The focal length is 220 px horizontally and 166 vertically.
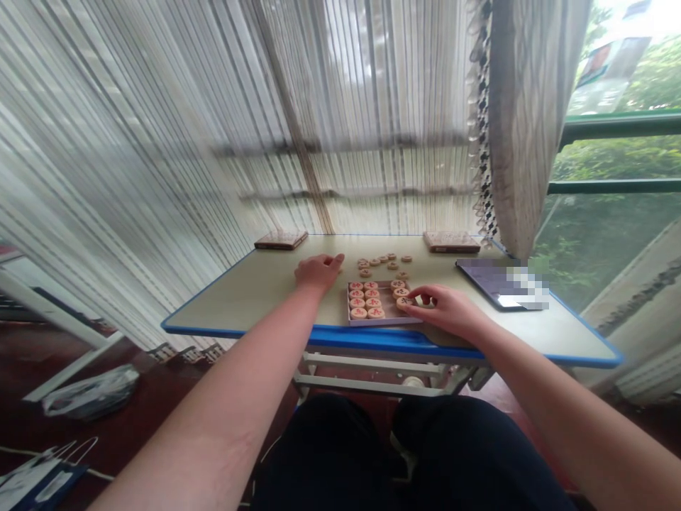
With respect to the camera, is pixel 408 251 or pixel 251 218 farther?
pixel 251 218

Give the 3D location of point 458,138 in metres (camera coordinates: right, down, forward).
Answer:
(0.249, -0.326, 0.453)

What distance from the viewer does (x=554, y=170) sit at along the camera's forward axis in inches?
165.32

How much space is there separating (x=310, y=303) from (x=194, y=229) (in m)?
0.508

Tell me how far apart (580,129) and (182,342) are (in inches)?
67.60

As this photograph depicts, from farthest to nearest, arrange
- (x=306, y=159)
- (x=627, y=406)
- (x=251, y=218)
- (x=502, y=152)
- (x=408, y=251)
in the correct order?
(x=627, y=406) → (x=251, y=218) → (x=408, y=251) → (x=306, y=159) → (x=502, y=152)

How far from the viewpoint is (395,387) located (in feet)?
2.380

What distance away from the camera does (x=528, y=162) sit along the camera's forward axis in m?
0.372

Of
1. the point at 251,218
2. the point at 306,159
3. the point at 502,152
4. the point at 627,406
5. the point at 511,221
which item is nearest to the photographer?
the point at 502,152

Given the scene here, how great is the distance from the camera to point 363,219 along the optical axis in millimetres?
645

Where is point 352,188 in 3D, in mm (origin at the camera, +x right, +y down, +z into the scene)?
(32, -224, 554)

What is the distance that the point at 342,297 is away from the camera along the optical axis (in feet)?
1.324

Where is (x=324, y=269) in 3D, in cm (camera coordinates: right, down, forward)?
(-2.9, 3.4, 41.1)

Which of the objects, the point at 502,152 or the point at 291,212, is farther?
the point at 291,212

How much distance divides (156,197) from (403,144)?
0.645 meters

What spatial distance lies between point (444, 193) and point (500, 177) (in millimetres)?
155

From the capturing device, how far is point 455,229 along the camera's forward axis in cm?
63.0

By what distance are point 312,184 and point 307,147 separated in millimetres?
110

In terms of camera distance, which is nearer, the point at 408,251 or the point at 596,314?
the point at 408,251

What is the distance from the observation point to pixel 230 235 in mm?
673

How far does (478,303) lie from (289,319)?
1.034 ft

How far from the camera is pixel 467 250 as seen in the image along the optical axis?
1.784ft

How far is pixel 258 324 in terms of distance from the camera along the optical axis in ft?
0.981
